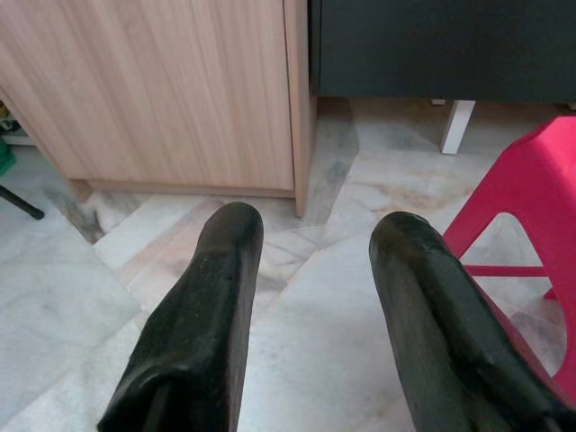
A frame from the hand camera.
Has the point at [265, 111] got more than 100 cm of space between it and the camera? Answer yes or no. no
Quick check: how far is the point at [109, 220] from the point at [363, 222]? 59.3 cm
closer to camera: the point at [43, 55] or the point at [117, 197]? the point at [43, 55]
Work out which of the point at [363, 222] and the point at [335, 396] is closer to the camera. the point at [335, 396]
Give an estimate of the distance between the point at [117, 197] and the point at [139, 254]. 19.8 cm
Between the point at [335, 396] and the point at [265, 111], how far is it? 49.3 cm
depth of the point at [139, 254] 79.9 cm
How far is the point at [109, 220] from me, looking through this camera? 86.5 cm
